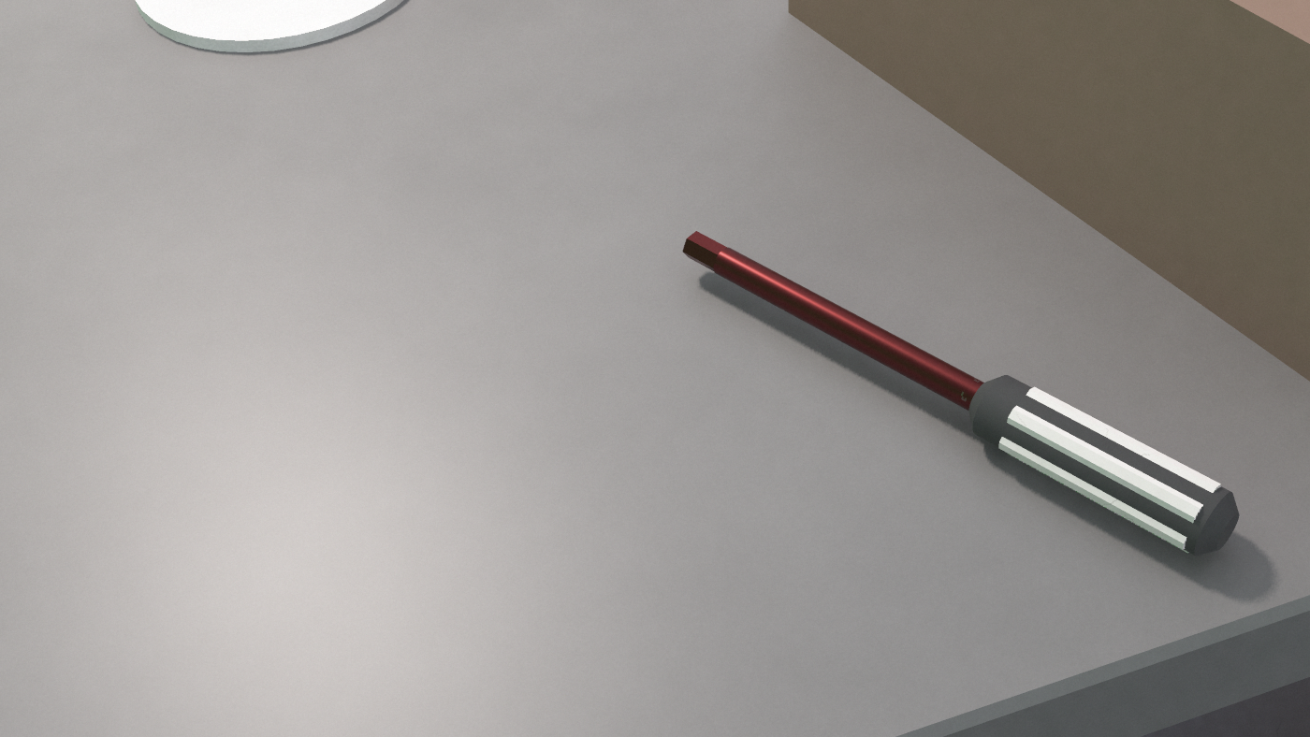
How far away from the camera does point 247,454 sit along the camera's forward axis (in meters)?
0.351

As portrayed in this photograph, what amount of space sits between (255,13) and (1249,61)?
0.283 meters

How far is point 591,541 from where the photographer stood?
32.7cm

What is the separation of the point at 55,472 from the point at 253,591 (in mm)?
61

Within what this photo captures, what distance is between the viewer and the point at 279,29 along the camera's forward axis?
0.463m

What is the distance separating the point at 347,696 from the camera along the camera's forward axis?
304 mm

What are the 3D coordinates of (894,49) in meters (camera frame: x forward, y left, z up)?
(0.422, -0.063, 0.084)

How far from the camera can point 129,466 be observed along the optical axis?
0.350m

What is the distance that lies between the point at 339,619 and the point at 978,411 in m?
0.136

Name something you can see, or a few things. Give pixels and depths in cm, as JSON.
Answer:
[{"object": "screwdriver", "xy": [1016, 418], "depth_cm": 32.5}]

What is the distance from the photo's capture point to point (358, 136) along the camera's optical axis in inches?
16.95

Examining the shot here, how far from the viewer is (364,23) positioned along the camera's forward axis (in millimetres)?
468

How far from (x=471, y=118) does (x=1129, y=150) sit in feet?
0.568

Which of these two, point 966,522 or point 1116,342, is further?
point 1116,342

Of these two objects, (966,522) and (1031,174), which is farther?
(1031,174)

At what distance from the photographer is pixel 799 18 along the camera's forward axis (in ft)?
1.493

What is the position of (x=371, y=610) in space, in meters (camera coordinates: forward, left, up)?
(0.318, 0.056, -0.048)

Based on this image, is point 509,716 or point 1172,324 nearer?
point 509,716
